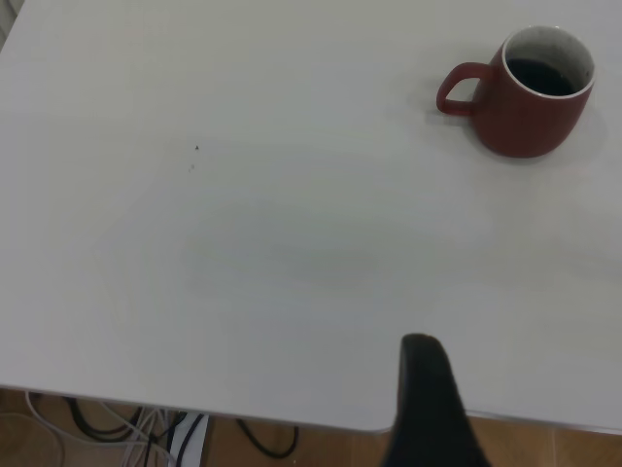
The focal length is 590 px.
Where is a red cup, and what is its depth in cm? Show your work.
Pixel: (519, 121)
Opposite edges: (491, 61), (575, 125)
Size in the image = √((575 - 491)² + (125 - 61)²) = 106 px
Actual size ≈ 9.0 cm
Depth = focal length · actual size / size in the image = 590 · 9.0 / 106 = 50.1 cm
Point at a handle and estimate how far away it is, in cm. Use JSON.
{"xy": [467, 70], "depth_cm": 52.7}
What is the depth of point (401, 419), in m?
0.094
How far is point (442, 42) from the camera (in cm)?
61.3
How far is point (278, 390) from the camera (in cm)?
46.0
